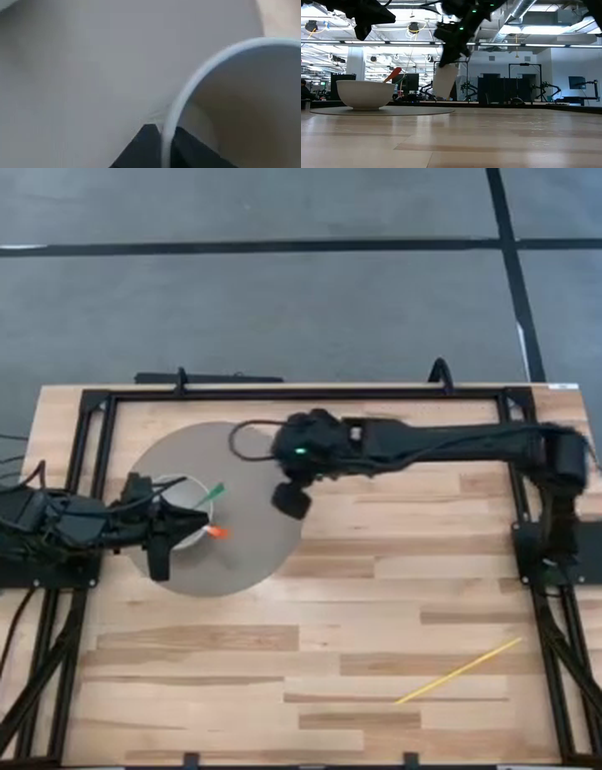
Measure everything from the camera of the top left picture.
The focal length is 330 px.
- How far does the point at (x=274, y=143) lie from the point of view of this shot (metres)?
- Around 0.162 metres
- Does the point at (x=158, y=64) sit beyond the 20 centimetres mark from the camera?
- Yes
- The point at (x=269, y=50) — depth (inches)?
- Around 4.7 inches
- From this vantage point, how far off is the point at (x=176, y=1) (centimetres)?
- Around 30.4 centimetres
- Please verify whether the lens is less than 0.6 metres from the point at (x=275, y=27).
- Yes
